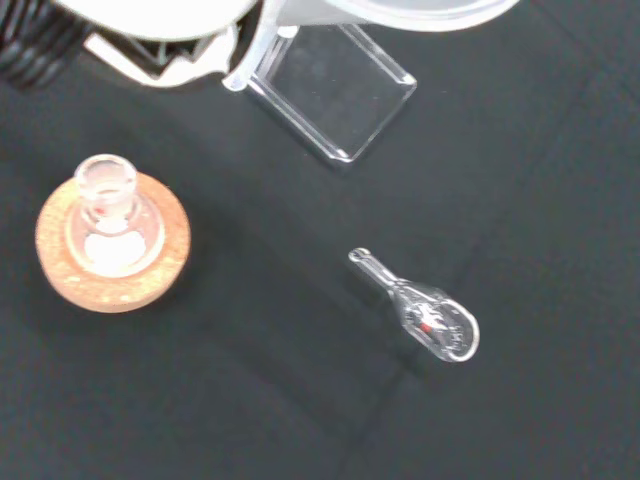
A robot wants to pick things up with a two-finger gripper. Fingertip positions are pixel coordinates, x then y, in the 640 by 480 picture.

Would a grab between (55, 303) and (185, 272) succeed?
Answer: No

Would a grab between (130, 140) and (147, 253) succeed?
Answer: Yes

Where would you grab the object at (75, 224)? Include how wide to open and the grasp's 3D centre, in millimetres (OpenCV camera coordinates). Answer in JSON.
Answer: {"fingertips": [[29, 212], [173, 181]], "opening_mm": 70, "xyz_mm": [-110, -22, 310]}

